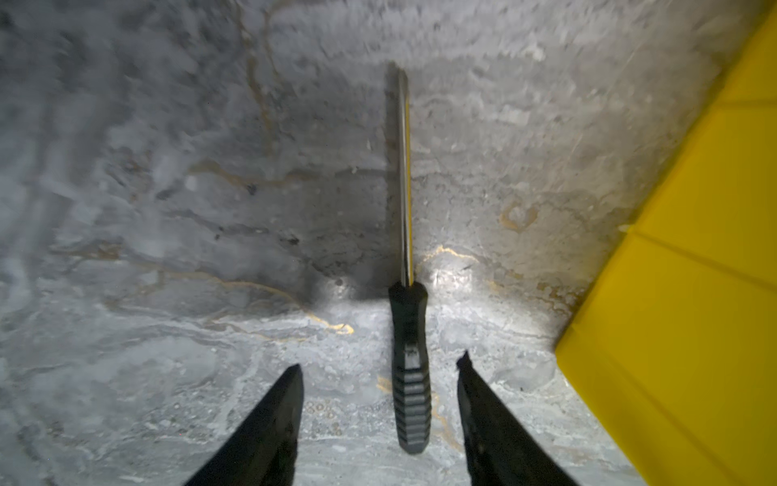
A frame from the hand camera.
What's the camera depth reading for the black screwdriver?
about 4.1 inches
